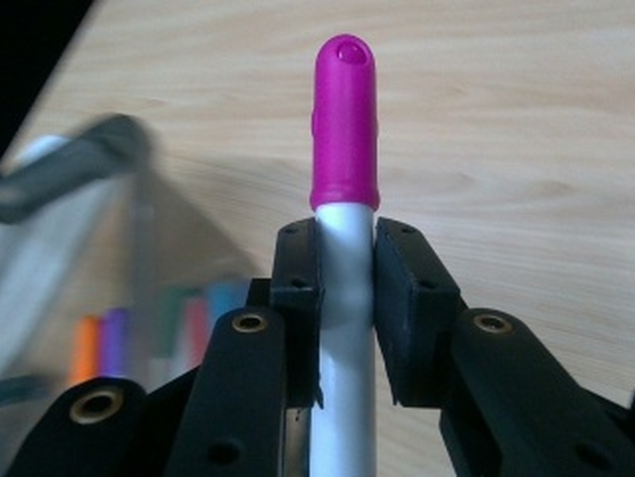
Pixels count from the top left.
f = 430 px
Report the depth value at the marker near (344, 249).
0.095 m, roughly.
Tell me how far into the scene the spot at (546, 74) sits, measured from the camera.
That's 0.259 m.
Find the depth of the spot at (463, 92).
0.277 m from the camera.
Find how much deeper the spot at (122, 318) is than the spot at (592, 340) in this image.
Around 0.088 m deeper.
